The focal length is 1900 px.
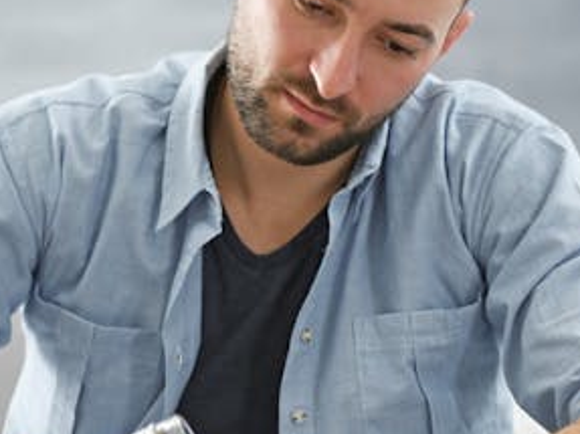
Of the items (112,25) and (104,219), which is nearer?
(104,219)

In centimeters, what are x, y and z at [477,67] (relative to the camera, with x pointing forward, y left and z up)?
(356, -35, 28)

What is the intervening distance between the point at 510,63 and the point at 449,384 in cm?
193

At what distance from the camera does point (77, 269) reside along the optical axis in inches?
68.2

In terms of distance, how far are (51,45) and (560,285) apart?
2.17m

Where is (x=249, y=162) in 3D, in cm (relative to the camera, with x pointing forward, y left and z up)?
(178, 4, 5)

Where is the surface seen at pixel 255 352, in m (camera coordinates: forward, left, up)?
(1.70, 0.03, -0.12)

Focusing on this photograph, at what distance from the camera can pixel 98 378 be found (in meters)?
1.70

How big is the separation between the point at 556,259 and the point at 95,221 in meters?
0.42

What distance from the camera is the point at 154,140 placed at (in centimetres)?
179

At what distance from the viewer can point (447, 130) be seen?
178 centimetres

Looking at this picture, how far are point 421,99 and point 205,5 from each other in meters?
1.86

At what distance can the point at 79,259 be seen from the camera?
1731 millimetres

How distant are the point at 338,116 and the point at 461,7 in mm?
164

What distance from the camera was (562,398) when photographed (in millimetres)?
1579

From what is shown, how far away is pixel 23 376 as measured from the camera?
181 cm

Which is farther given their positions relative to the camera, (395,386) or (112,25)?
(112,25)

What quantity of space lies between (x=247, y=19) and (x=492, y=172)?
0.26m

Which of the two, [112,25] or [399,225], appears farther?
[112,25]

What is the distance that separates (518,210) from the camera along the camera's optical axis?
1701 mm

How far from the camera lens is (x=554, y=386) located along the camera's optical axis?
1.58 m
